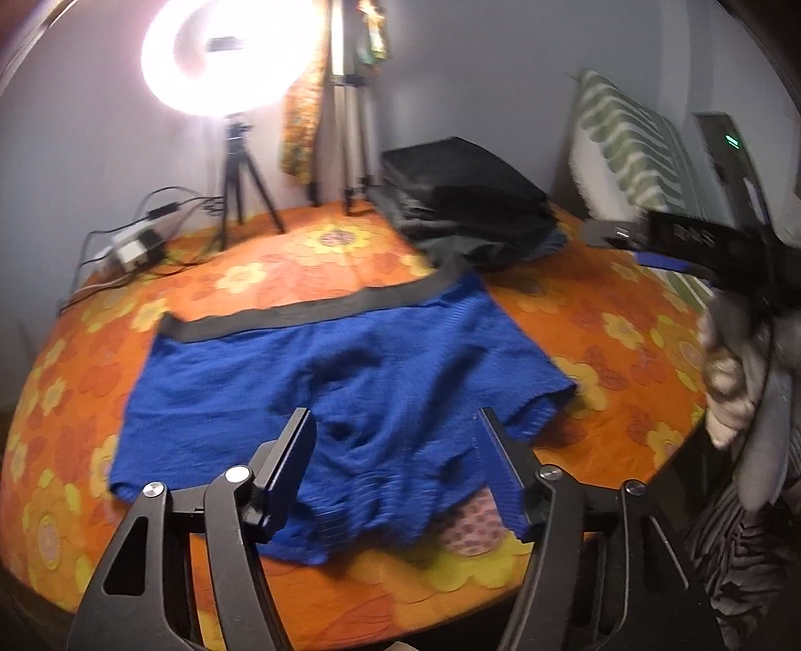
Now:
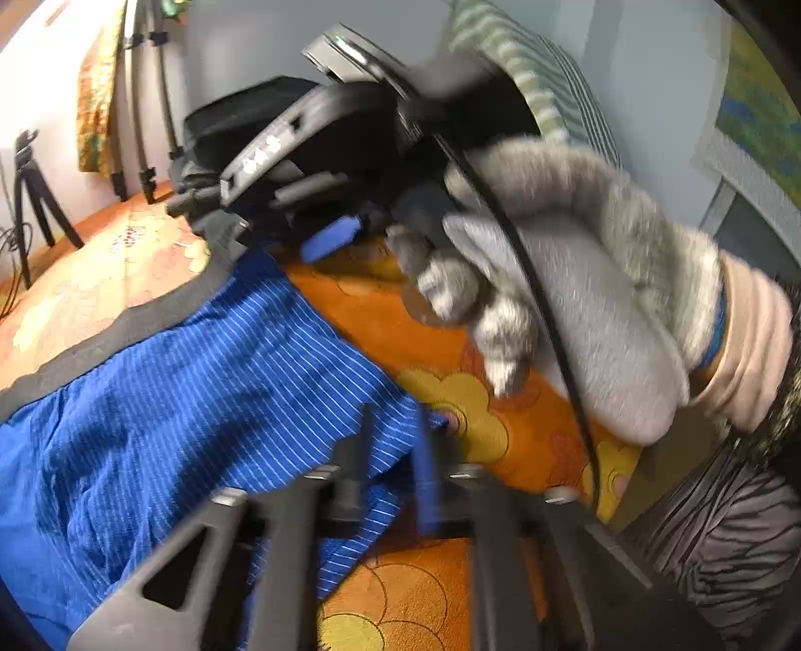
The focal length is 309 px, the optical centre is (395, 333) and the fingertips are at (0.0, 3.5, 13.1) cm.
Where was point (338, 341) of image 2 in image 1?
[520, 333]
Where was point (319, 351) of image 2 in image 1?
[512, 334]
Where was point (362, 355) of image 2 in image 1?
[533, 343]
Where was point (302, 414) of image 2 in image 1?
[508, 361]
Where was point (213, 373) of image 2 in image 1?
[452, 335]
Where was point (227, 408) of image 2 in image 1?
[464, 352]
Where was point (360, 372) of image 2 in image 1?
[534, 350]
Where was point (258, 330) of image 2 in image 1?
[476, 317]
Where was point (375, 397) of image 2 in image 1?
[544, 362]
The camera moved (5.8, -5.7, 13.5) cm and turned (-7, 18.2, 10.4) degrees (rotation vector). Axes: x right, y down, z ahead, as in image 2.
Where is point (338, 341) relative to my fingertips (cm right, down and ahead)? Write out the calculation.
In image 1: (520, 333)
Lens distortion: too large to triangulate
Estimated depth ≈ 17.6 cm
Right of the camera = (x − centre x) × depth ÷ focal length = (338 − 395) × 17.6 ÷ 309 = -3.2 cm
Down from the camera = (y − centre y) × depth ÷ focal length = (341 − 333) × 17.6 ÷ 309 = 0.5 cm
From the fingertips = (right, down, depth) − fingertips = (-3.2, 0.5, 17.6) − (0.0, 3.5, 13.1) = (-3.2, -3.0, 4.5) cm
Between the fingers? no
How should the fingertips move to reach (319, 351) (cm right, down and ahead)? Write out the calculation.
In image 1: (512, 334)
Lens distortion: too large to triangulate
Estimated depth ≈ 16.9 cm
Right of the camera = (x − centre x) × depth ÷ focal length = (319 − 395) × 16.9 ÷ 309 = -4.2 cm
Down from the camera = (y − centre y) × depth ÷ focal length = (351 − 333) × 16.9 ÷ 309 = 1.0 cm
From the fingertips = (right, down, depth) − fingertips = (-4.2, 1.0, 16.9) − (0.0, 3.5, 13.1) = (-4.2, -2.5, 3.8) cm
Between the fingers? no
